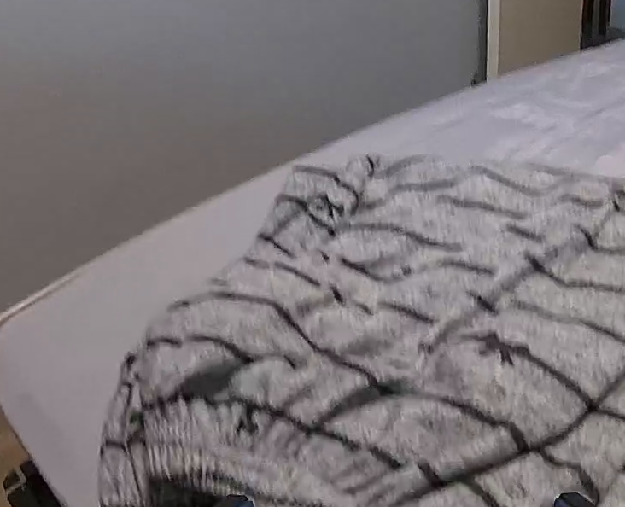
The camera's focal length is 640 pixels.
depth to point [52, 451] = 37.7 cm
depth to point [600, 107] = 80.7 cm
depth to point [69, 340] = 47.6 cm
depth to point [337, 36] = 167.7 cm
